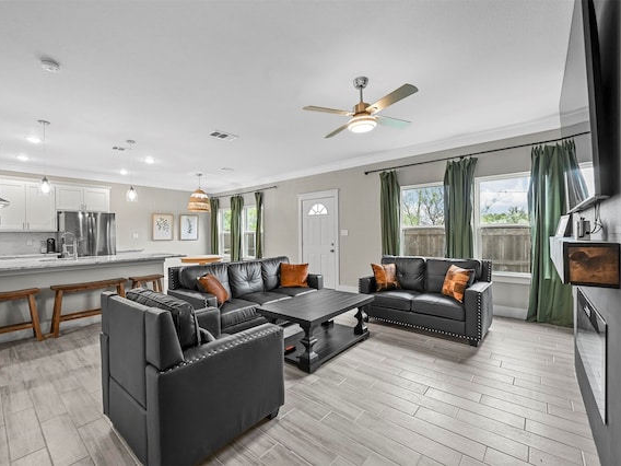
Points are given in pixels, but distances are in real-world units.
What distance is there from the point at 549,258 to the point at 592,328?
274 cm

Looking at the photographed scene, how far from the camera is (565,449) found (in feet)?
6.03

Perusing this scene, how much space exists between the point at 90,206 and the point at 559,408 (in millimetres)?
7893

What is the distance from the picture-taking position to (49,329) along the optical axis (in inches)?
145

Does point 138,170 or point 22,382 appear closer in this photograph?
point 22,382

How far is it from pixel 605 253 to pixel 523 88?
2.76m

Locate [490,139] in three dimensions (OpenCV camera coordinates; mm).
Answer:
(2585, -1353, 4508)

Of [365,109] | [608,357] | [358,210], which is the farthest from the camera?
[358,210]

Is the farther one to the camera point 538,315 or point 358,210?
point 358,210

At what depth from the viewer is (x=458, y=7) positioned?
6.64 ft

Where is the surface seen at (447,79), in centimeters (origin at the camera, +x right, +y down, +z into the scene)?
(129, -146, 293)

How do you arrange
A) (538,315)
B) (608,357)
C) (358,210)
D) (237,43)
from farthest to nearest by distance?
(358,210)
(538,315)
(237,43)
(608,357)

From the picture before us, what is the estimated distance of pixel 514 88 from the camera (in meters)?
3.17

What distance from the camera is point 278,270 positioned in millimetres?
4542

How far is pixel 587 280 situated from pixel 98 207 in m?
7.78

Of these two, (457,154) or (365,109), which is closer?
(365,109)

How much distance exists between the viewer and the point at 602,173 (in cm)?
130

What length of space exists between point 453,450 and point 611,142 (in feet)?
5.75

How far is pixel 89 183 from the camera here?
6.44 meters

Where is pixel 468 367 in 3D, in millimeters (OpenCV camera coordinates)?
(1447, 1234, 2863)

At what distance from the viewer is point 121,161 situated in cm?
555

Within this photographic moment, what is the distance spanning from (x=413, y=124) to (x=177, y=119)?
120 inches

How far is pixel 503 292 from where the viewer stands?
452 centimetres
